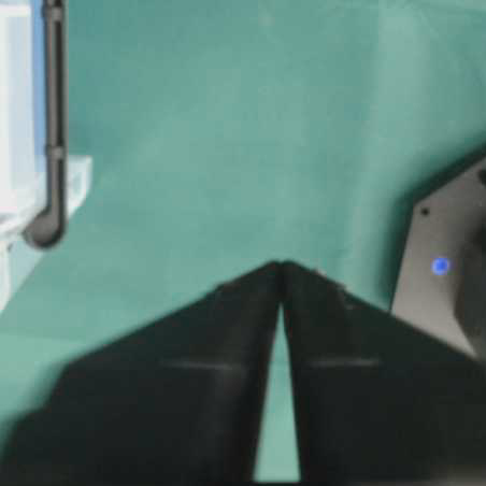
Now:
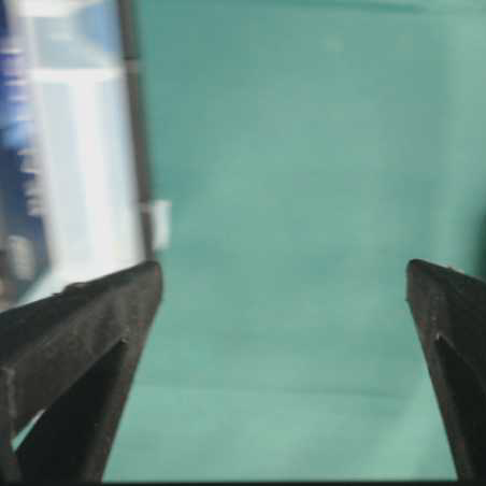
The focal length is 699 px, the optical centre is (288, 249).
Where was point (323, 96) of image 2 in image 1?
[251, 67]
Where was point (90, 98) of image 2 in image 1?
[1, 34]
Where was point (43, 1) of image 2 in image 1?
out of view
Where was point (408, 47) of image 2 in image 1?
[335, 28]
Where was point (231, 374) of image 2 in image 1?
hidden
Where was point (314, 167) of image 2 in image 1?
[238, 135]
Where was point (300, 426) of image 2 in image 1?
hidden
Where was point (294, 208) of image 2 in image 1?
[215, 174]
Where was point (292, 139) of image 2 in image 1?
[219, 106]
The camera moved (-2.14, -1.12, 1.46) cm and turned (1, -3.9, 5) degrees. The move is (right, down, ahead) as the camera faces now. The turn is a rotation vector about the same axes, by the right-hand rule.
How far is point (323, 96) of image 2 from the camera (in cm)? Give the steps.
Same point in image 1: (251, 67)
Lens distortion: small
Corrected for the turn = (251, 67) rotated by (-1, 3.9, -5) degrees = (284, 82)
Disparity in x = 284 - 323 = -39 px
Pixels from centre = 284 - 288 = -4 px
Depth = (focal length * move right - pixels from centre * move ahead) / disparity = (699 * (-2.14) - (-4) * 1.46) / (-39) = (-1495.86 - (-5.84)) / (-39) = -1490.02 / (-39) = 38.2 cm
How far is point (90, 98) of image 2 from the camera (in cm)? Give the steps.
Same point in image 1: (1, 34)
Lens distortion: small
Corrected for the turn = (1, 34) rotated by (-1, 3.9, -5) degrees = (40, 76)
Disparity in x = 40 - 90 = -50 px
Pixels from centre = 40 - 288 = -248 px
Depth = (focal length * move right - pixels from centre * move ahead) / disparity = (699 * (-2.14) - (-248) * 1.46) / (-50) = (-1495.86 - (-362.08)) / (-50) = -1133.78 / (-50) = 22.7 cm
